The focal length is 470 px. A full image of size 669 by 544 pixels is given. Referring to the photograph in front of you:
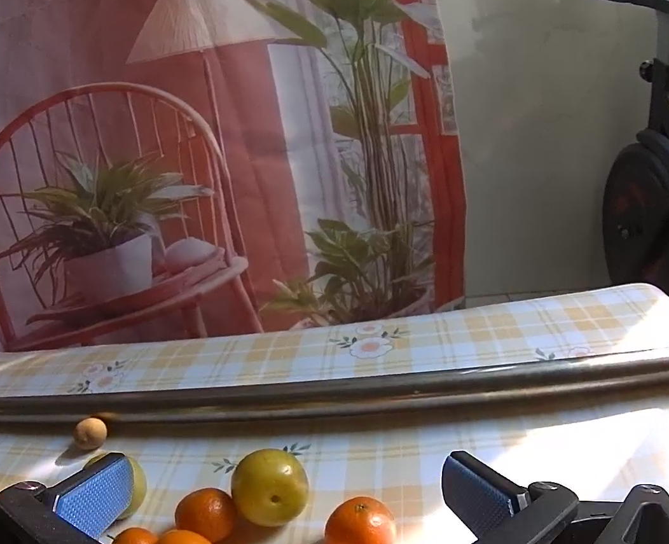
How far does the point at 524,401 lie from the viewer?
1.025 feet

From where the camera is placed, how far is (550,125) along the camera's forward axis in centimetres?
121.9

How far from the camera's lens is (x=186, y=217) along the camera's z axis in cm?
72.0

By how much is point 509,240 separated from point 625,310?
3.133ft

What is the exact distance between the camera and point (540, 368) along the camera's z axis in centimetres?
31.4

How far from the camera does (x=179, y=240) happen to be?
723mm

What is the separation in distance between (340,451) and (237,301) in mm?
533

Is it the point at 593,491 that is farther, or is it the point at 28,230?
the point at 28,230

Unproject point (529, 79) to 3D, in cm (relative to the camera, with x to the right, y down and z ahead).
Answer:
(55.1, -55.5, 118.3)

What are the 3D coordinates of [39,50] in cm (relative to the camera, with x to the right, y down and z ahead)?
(-40.3, -33.6, 53.0)

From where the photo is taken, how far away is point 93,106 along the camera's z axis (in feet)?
1.96

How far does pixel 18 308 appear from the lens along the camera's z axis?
2.024ft

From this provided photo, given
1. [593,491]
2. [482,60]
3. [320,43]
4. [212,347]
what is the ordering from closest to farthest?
[593,491] < [212,347] < [320,43] < [482,60]

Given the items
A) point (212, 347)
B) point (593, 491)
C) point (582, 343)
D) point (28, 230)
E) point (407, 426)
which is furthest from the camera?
point (28, 230)

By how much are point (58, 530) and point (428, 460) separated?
26.3cm

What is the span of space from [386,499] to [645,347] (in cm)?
27.5

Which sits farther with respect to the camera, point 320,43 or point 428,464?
point 320,43

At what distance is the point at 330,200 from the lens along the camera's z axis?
2.783 ft

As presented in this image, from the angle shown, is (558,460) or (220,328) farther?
(220,328)

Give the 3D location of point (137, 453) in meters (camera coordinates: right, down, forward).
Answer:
(-0.153, 0.139, 0.328)

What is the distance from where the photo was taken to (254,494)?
0.786 feet

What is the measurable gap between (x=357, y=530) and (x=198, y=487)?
0.13 metres

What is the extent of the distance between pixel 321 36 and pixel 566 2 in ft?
2.81
